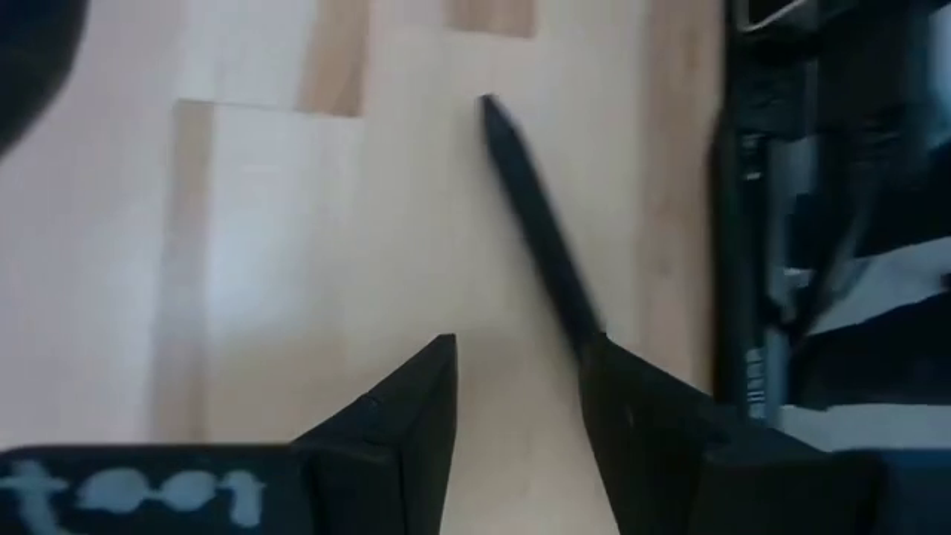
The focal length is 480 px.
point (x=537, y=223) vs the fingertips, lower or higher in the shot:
Higher
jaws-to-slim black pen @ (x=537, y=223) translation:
Right 0.4 cm, up 2.6 cm and forward 1.9 cm
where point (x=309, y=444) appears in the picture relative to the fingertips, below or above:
Below
